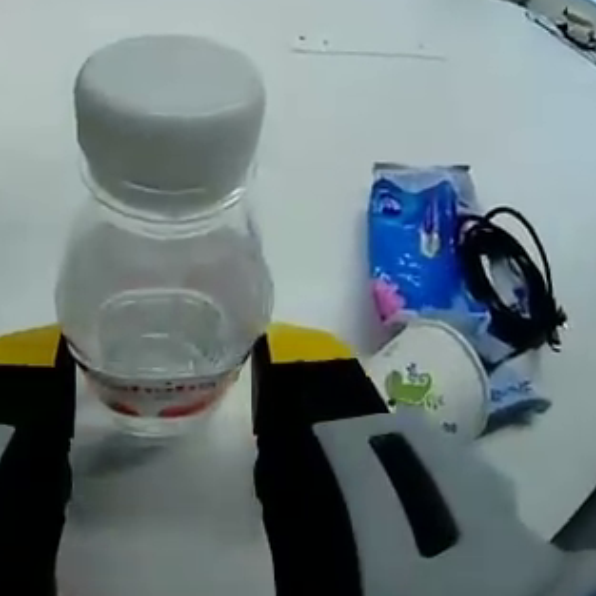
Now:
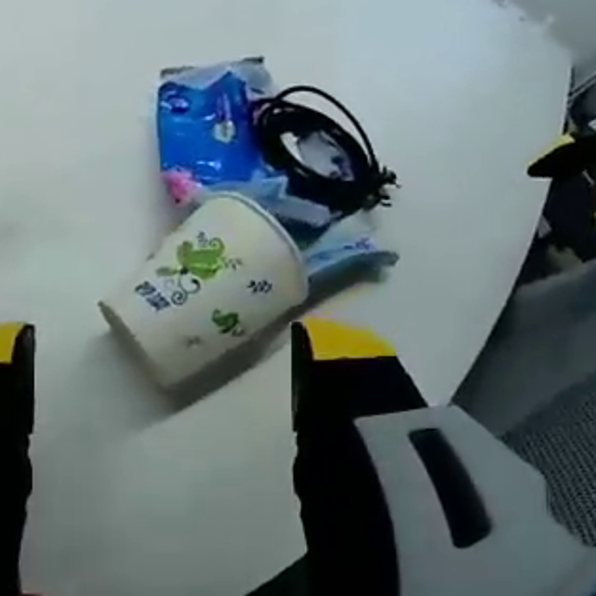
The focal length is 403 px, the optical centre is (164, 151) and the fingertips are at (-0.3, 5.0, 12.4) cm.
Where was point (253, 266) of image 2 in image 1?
[450, 408]
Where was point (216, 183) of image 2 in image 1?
[422, 305]
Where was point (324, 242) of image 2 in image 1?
[495, 380]
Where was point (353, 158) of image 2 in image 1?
[532, 292]
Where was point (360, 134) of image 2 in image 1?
[544, 266]
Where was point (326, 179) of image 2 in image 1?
[510, 314]
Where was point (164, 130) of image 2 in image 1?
[375, 232]
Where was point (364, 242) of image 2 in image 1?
[526, 385]
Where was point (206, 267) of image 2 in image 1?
[411, 402]
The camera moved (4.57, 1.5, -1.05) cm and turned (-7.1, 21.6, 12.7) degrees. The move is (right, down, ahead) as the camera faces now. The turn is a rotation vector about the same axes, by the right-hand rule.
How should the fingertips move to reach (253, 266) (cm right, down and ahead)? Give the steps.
Same point in image 1: (450, 408)
Lens distortion: too large to triangulate
Depth: about 16.5 cm
Right of the camera: about 3.8 cm
Down from the camera: about 4.9 cm
Offset = (right, down, depth) - fingertips = (3.8, 4.9, 16.5) - (-0.3, 5.0, 12.4) = (4.1, -0.1, 4.1) cm
Between the fingers? no
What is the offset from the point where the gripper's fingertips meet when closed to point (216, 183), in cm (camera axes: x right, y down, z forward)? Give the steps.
Same point in image 1: (422, 305)
Lens distortion: too large to triangulate
Depth: about 23.5 cm
Right of the camera = (x - centre x) * depth / focal length = (216 - 164) * 23.5 / 403 = 3.0 cm
Down from the camera = (y - centre y) * depth / focal length = (183 - 151) * 23.5 / 403 = 1.9 cm
Offset = (right, down, depth) - fingertips = (3.0, 1.9, 23.5) - (-0.3, 5.0, 12.4) = (3.3, -3.1, 11.1) cm
Between the fingers? no
